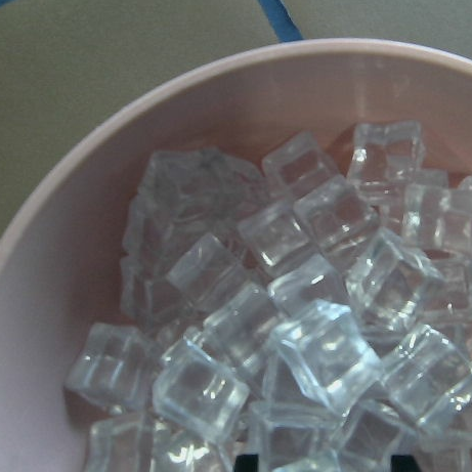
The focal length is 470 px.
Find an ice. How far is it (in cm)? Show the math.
Position in the image: (115, 367)
Opposite edges: (99, 405), (136, 329)
Apparent size = √((136 − 99)² + (405 − 329)²) = 85 px
True size ≈ 2.8 cm
Depth = focal length × true size ÷ apparent size = 470 × 2.8 ÷ 85 = 15.5 cm
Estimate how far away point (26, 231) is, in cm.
11.3
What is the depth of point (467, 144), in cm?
15.7
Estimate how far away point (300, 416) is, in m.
0.146
